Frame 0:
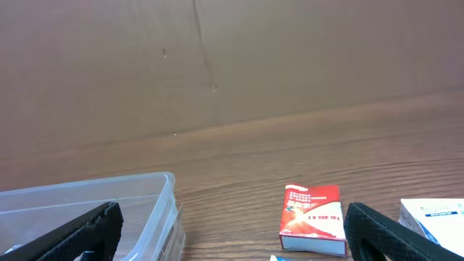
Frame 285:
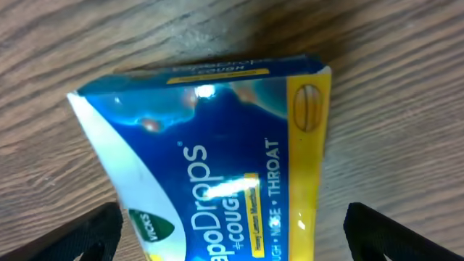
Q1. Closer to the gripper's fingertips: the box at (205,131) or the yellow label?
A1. the yellow label

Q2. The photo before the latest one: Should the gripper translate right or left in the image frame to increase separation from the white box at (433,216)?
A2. left

